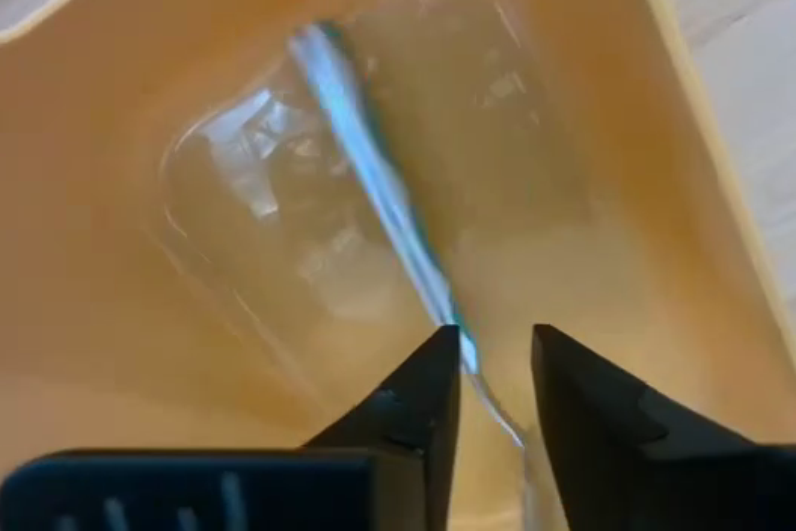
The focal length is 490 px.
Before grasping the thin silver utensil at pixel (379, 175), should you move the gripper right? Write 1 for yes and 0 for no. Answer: 0
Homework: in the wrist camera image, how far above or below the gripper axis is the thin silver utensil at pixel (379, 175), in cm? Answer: up: 3.3 cm
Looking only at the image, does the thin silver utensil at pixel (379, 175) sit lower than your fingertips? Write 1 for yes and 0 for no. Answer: 0
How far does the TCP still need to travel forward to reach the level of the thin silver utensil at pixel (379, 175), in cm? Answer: about 3.3 cm
